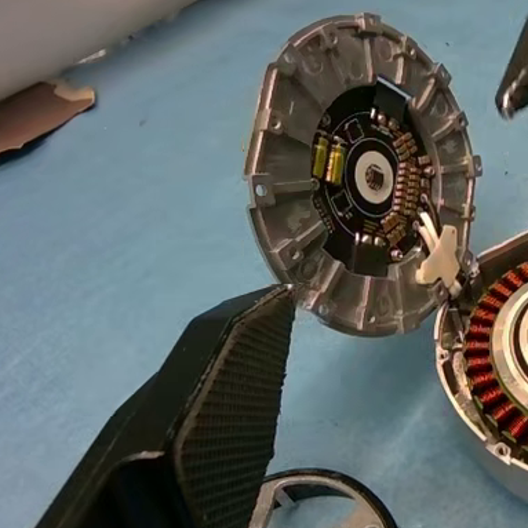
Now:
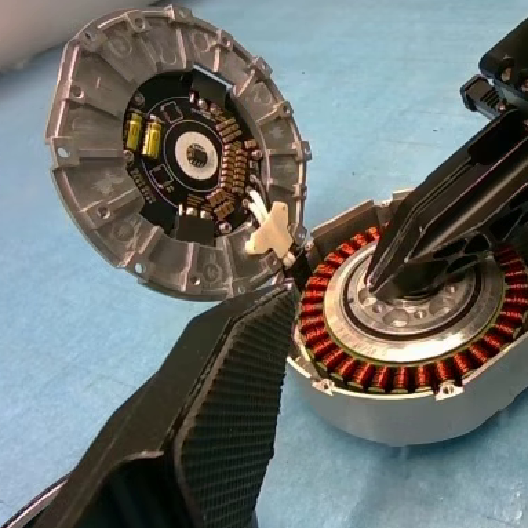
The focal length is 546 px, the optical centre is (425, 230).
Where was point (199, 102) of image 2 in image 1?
[379, 117]
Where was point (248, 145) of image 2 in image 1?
[422, 162]
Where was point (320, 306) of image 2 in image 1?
[487, 346]
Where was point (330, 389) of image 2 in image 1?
[507, 457]
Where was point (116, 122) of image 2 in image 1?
[306, 149]
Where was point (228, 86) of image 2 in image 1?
[407, 97]
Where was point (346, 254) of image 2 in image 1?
[514, 285]
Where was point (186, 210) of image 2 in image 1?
[362, 238]
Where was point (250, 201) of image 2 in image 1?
[420, 224]
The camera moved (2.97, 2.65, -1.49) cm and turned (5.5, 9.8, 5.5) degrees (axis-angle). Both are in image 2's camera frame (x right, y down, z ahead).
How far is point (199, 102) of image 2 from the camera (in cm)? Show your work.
Same point in image 1: (379, 117)
Lens distortion: small
With the camera's turn undone = (379, 117) rotated by (-5.5, -9.8, -5.5) degrees = (276, 178)
Disparity in x = 276 − 199 = 77 px
Pixels from centre = 276 − 425 = -149 px
Depth = (focal length × move right − pixels from centre × move ahead) ÷ disparity = (546 × 2.97 − (-149) × (-1.49)) ÷ 77 = (1621.62 − 222.01) ÷ 77 = 1399.61 ÷ 77 = 18.2 cm
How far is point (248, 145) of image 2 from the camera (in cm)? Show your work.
Same point in image 1: (422, 162)
Lens distortion: small
With the camera's turn undone = (422, 162) rotated by (-5.5, -9.8, -5.5) degrees = (324, 219)
Disparity in x = 324 − 248 = 76 px
Pixels from centre = 324 − 425 = -101 px
Depth = (focal length × move right − pixels from centre × move ahead) ÷ disparity = (546 × 2.97 − (-101) × (-1.49)) ÷ 76 = (1621.62 − 150.49) ÷ 76 = 1471.13 ÷ 76 = 19.4 cm
